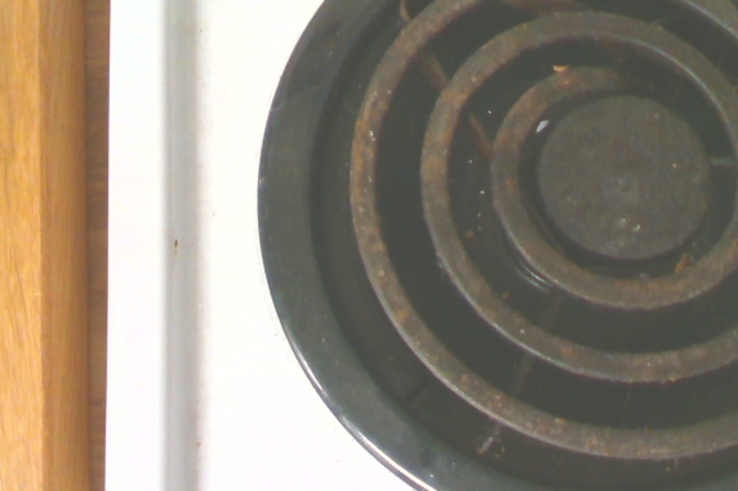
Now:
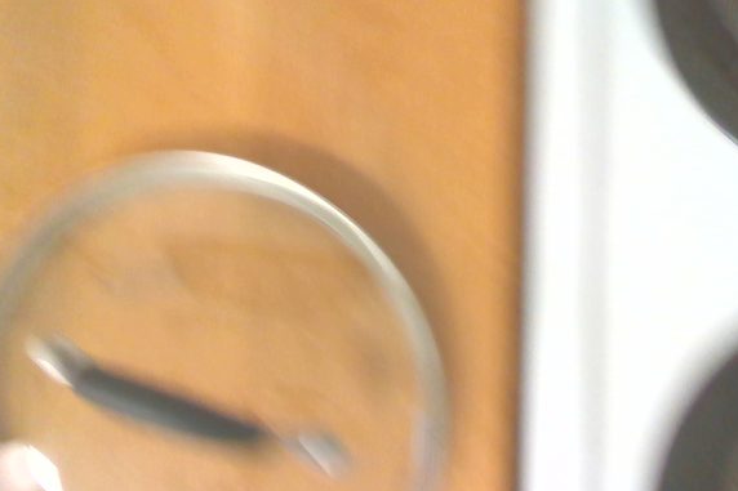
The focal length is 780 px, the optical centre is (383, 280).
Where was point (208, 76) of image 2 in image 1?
out of view
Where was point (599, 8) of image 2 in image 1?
out of view
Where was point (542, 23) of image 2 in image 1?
out of view
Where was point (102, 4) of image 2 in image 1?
out of view
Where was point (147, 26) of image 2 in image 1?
out of view
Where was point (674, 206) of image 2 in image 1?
out of view
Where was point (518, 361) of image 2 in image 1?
out of view
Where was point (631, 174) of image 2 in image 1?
out of view
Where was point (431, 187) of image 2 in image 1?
out of view
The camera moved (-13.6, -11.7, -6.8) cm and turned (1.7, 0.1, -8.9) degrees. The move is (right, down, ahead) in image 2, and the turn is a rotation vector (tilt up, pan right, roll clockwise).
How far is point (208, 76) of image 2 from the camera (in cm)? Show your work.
Same point in image 1: out of view, so can't triangulate
Depth by eye ≈ 28.1 cm
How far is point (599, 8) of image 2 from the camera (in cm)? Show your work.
Same point in image 1: out of view, so can't triangulate
Depth by eye ≈ 27.9 cm
